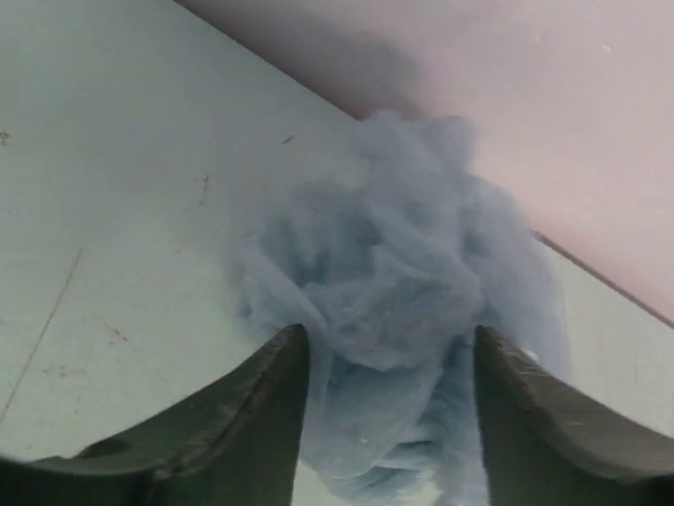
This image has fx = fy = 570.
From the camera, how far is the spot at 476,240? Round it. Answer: Roughly 15 cm.
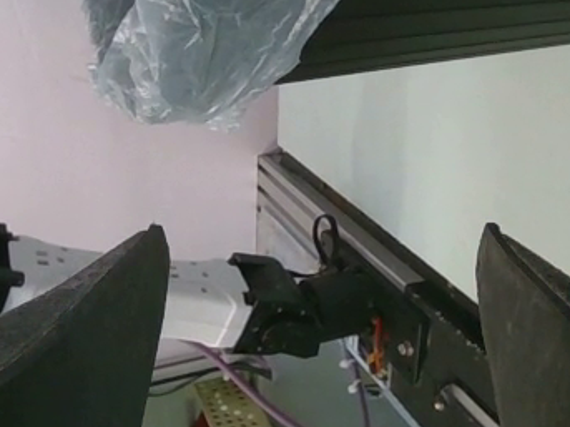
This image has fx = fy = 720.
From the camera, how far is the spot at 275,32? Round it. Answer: Roughly 22 cm.
